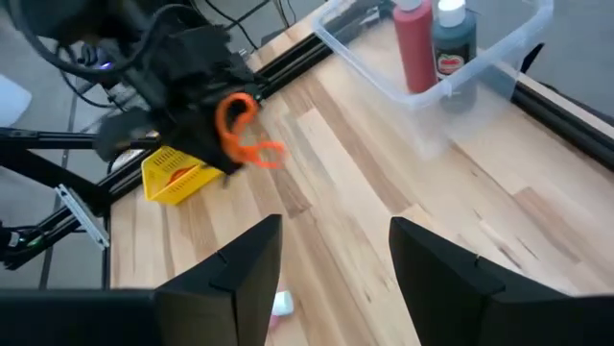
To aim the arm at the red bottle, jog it 0.119 metres to the right and 0.093 metres up.
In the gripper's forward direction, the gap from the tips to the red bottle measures 0.352 metres.
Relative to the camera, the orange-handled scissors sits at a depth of 0.331 metres.
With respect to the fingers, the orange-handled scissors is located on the left.
